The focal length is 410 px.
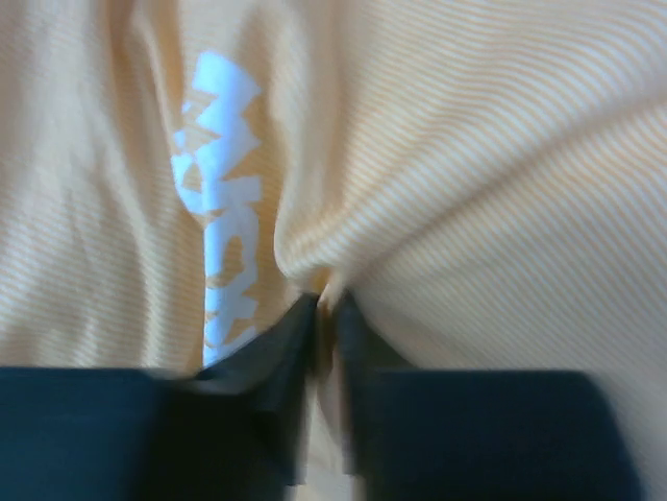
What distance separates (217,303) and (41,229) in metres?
0.07

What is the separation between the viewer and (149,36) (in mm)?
141

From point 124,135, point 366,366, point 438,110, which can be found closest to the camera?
point 366,366

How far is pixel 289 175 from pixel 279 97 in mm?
25

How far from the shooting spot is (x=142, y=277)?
5.85 inches

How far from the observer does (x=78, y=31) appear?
14.4cm

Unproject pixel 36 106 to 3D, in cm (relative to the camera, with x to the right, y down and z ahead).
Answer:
(-11.3, -5.2, 15.0)

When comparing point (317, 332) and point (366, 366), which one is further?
point (317, 332)

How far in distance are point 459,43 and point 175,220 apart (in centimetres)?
10.9

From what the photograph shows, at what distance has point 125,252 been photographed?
148 mm

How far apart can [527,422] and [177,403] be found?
2.8cm

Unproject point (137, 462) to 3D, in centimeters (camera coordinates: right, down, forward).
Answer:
(-1.5, 1.6, 3.0)

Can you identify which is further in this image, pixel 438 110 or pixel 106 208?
pixel 106 208

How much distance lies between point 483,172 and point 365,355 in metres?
0.06

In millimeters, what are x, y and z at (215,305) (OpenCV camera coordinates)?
(-43, 19, 140)

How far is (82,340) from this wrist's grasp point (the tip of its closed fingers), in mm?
94

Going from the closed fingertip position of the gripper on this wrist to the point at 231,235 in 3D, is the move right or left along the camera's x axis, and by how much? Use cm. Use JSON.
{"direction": "left", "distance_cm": 3.2}

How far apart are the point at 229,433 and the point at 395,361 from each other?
0.05 meters

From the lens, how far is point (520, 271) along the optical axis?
111mm

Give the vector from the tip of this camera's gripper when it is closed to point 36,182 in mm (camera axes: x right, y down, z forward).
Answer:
(-107, -43, 0)

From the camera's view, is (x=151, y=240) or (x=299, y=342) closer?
(x=299, y=342)

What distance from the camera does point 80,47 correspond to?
14.4 cm

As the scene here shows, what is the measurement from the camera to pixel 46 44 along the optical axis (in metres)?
0.15

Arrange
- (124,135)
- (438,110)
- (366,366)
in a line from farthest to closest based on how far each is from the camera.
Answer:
(124,135) > (438,110) > (366,366)

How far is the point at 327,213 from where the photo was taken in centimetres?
12.9

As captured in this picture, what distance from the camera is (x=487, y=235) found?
0.11 m
